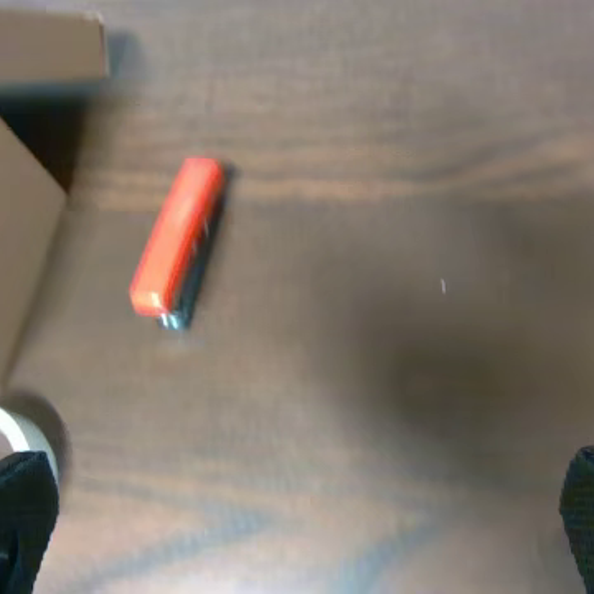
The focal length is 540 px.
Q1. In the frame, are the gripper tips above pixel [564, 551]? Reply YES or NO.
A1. YES.

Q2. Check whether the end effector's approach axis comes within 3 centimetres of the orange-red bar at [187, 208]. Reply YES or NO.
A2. NO.

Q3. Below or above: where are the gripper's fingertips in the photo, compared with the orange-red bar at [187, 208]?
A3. Below.

